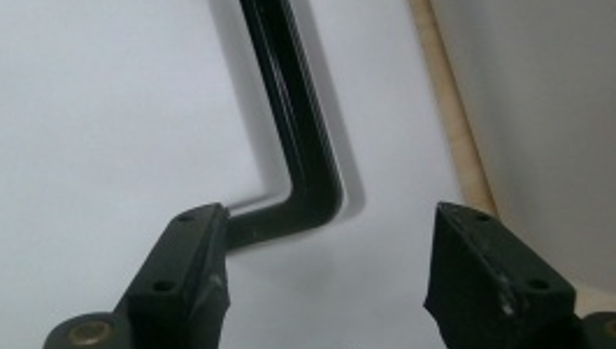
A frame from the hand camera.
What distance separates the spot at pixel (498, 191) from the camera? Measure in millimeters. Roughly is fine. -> around 192 mm
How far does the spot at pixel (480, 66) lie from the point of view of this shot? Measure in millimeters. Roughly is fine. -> around 178 mm
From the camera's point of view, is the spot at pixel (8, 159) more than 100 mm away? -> yes
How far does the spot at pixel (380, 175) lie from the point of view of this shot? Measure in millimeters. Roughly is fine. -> around 172 mm
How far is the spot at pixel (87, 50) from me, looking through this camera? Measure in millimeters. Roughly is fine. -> around 162 mm
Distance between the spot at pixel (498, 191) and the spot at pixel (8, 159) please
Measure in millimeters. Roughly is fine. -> around 171 mm
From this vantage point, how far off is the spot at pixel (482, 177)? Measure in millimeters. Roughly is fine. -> around 203 mm
